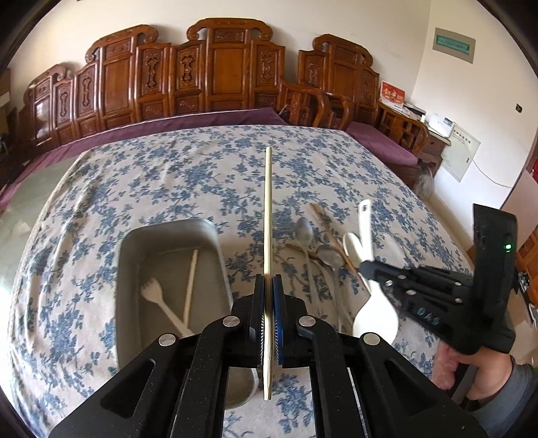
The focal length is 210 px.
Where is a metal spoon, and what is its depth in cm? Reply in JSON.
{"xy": [303, 230], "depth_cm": 28.9}
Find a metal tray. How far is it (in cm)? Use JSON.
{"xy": [157, 251], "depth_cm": 25.4}
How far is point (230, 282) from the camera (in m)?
0.25
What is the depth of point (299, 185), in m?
0.41
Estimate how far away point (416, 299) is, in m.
0.12
